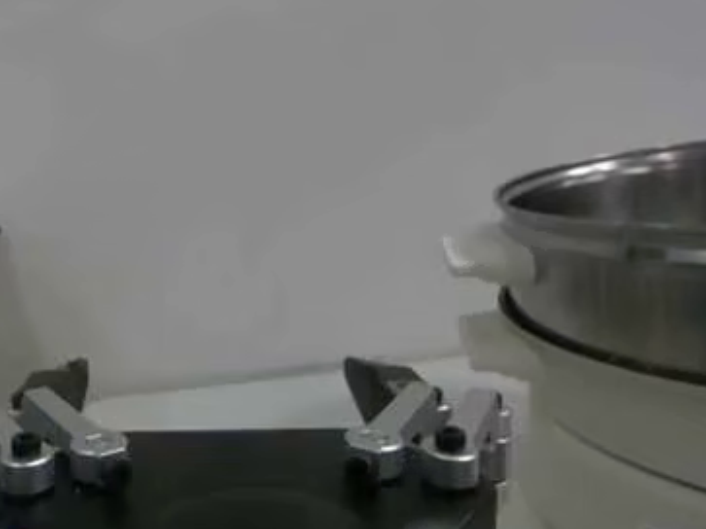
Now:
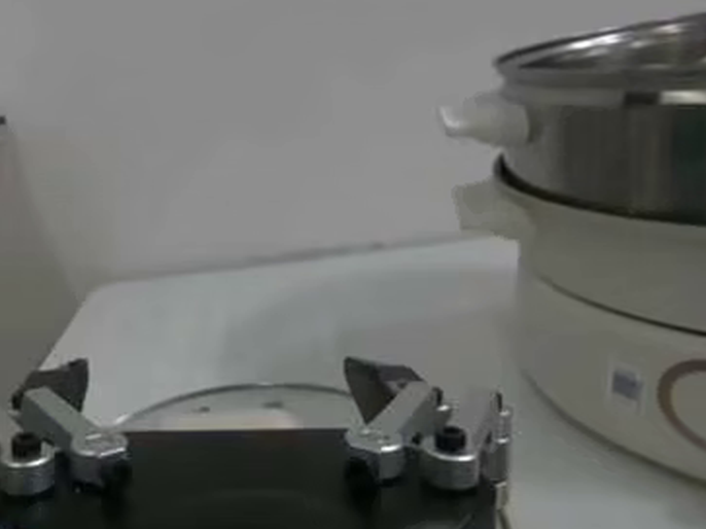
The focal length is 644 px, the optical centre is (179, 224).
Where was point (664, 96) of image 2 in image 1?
[669, 253]
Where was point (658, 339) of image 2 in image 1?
[692, 503]
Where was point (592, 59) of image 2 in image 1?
[592, 186]
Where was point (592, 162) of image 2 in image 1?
[602, 311]
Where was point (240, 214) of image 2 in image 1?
[236, 326]
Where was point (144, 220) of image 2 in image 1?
[139, 331]
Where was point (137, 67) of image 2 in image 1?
[133, 178]
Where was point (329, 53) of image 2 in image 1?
[324, 167]
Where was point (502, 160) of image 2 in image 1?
[507, 291]
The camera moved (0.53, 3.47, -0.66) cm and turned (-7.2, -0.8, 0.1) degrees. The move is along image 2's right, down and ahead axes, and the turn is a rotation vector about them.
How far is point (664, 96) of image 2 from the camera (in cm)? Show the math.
Same point in image 1: (669, 253)
Lens distortion: small
With the camera's turn undone = (669, 253) rotated by (7.2, 0.8, -0.1) degrees = (685, 171)
Shift in y = 171 - 96 = 75 px
Pixels from centre = 171 - 224 = -53 px
Depth = (focal length × move down - pixels from centre × move ahead) / shift = (644 × 3.47 - (-53) × (-0.66)) / 75 = (2234.68 - 34.98) / 75 = 2199.7 / 75 = 29.3 cm
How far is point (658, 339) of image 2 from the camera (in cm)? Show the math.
Same point in image 1: (692, 503)
Lens distortion: too large to triangulate
Depth by eye ≈ 31.3 cm
